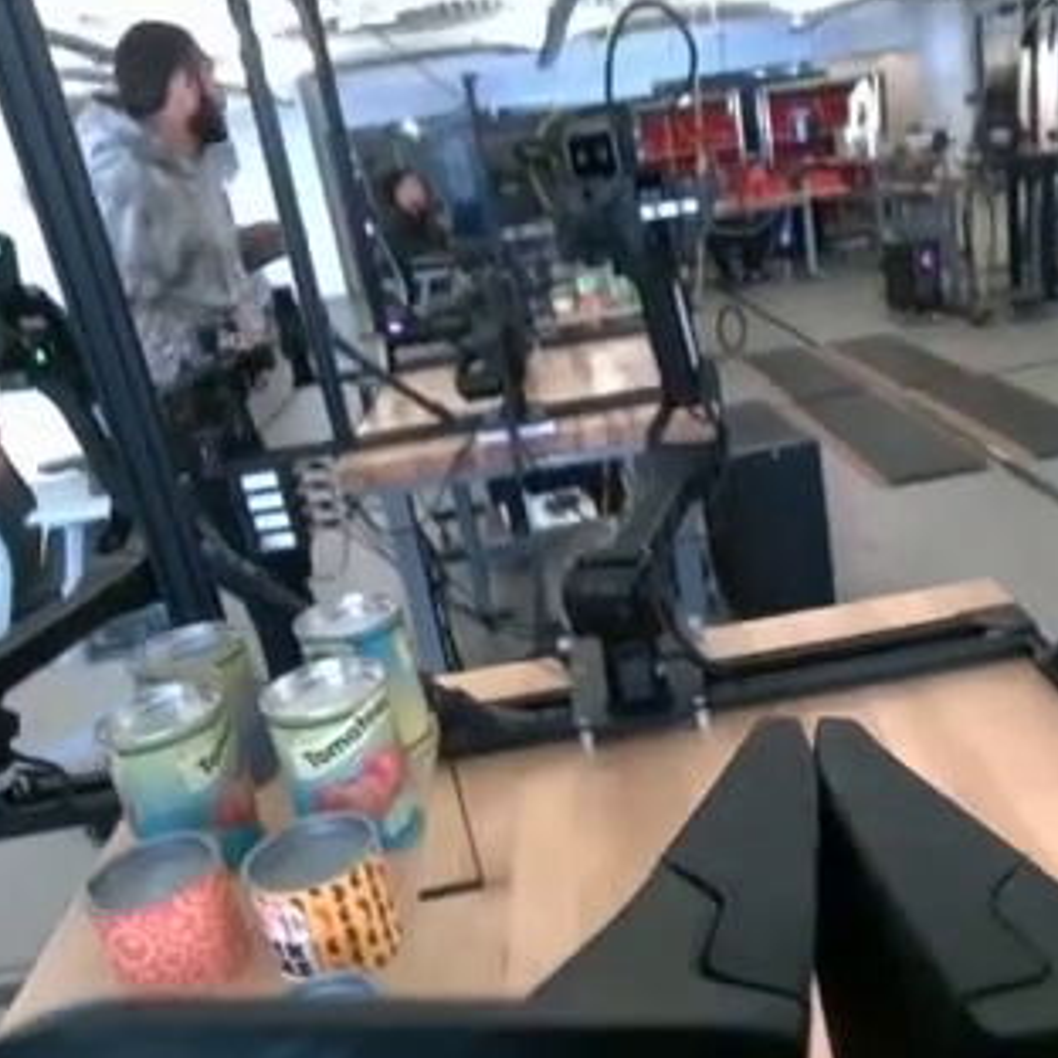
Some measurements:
[INFO] gripper opening for the can located at (317,873): 2.3 inches
